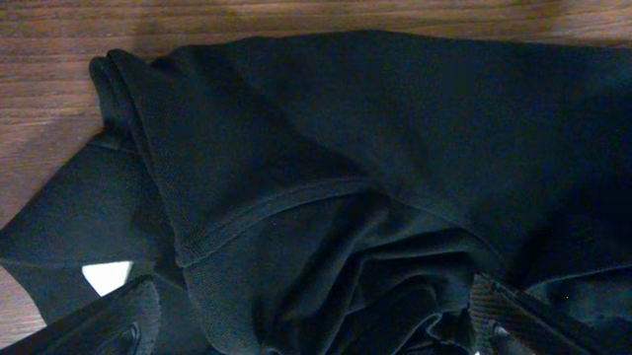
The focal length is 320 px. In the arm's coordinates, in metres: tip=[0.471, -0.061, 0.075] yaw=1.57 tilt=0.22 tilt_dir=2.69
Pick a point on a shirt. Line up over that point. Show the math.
Shirt: at (395, 129)
Going straight down, the gripper lands at: (304, 229)
Offset right in the image ~ 0.043 m
Offset up in the image ~ 0.041 m
Image right, in the arm's axes = (cos(yaw), sin(yaw)) = (cos(1.57), sin(1.57)) = (0.001, 1.000)
Image up, in the arm's axes = (-sin(yaw), cos(yaw)) = (-1.000, 0.001)
Move = offset right * image right + offset up * image up = 0.043 * (0.001, 1.000) + 0.041 * (-1.000, 0.001) = (-0.041, 0.043) m
New position = tip + move = (0.471, -0.061) + (-0.041, 0.043) = (0.430, -0.018) m
Distance to move = sqrt((-0.041)**2 + 0.043**2) = 0.059 m
Lined up before the move (within 0.02 m)? 0.059 >= 0.02, so no
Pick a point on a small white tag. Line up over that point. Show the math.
Small white tag: at (107, 276)
Going straight down, the gripper lands at: (304, 229)
Offset right in the image ~ -0.099 m
Offset up in the image ~ -0.035 m
Image right, in the arm's axes = (cos(yaw), sin(yaw)) = (cos(1.57), sin(1.57)) = (0.001, 1.000)
Image up, in the arm's axes = (-sin(yaw), cos(yaw)) = (-1.000, 0.001)
Move = offset right * image right + offset up * image up = -0.099 * (0.001, 1.000) + (-0.035) * (-1.000, 0.001) = (0.035, -0.099) m
New position = tip + move = (0.471, -0.061) + (0.035, -0.099) = (0.506, -0.160) m
Distance to move = sqrt(0.035**2 + (-0.099)**2) = 0.105 m
Lined up before the move (within 0.02 m)? 0.105 >= 0.02, so no
